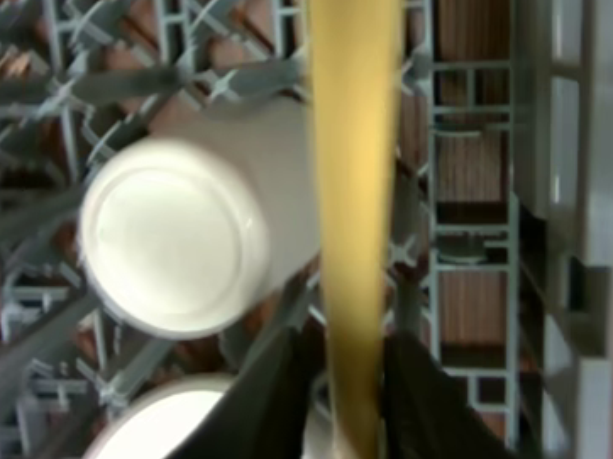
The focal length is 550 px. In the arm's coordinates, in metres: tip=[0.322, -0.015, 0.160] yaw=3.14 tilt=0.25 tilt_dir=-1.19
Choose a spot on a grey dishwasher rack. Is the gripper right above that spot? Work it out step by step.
Grey dishwasher rack: at (485, 39)
Spot straight below the gripper: (341, 356)
Offset right in the image ≈ 0.046 m
Offset up in the image ≈ 0.055 m
Image right, in the arm's axes = (cos(yaw), sin(yaw)) = (cos(3.14), sin(3.14)) = (-1.000, 0.002)
Image up, in the arm's axes = (-sin(yaw), cos(yaw)) = (-0.002, -1.000)
Move = offset right * image right + offset up * image up = 0.046 * (-1.000, 0.002) + 0.055 * (-0.002, -1.000) = (-0.046, -0.055) m
Goal = tip + move = (0.322, -0.015) + (-0.046, -0.055) = (0.276, -0.070) m
Distance to move = sqrt((-0.046)^2 + (-0.055)^2) = 0.072 m
Lined up (within 0.02 m)? 0.072 >= 0.02, so no
